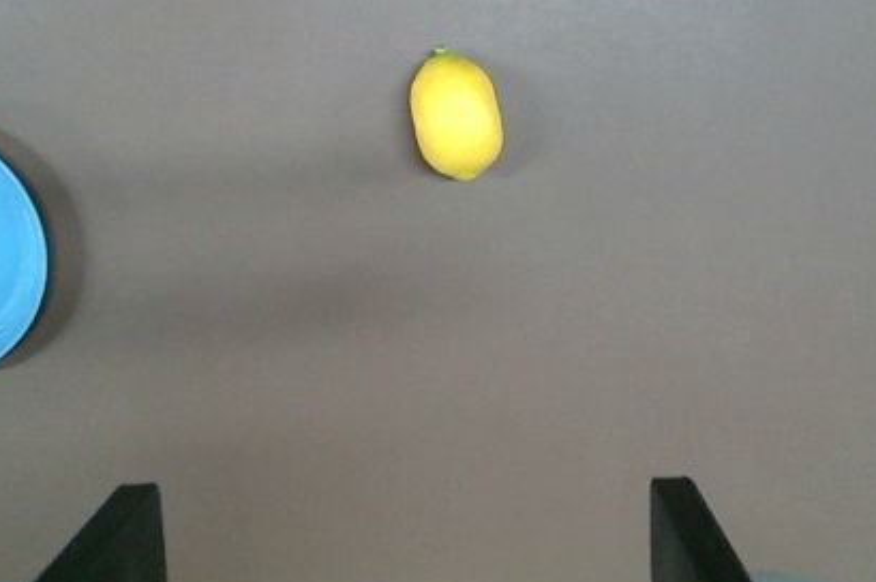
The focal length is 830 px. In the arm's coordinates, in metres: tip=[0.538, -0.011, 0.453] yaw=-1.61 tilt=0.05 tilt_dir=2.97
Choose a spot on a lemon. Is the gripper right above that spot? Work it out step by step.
Lemon: pixel (455, 112)
Where the gripper would land: (445, 177)
Gap right in the image ≈ 0.007 m
Gap up in the image ≈ 0.047 m
Image right, in the arm's axes = (cos(yaw), sin(yaw)) = (cos(-1.61), sin(-1.61)) = (-0.039, -0.999)
Image up, in the arm's axes = (-sin(yaw), cos(yaw)) = (0.999, -0.039)
Move = gap right × image right + gap up × image up = 0.007 × (-0.039, -0.999) + 0.047 × (0.999, -0.039) = (0.047, -0.009) m
Target = tip + move = (0.538, -0.011) + (0.047, -0.009) = (0.585, -0.020) m
Length of the move = √(0.047² + (-0.009)²) = 0.048 m
Lined up (within 0.02 m)? 0.048 ≥ 0.02, so no
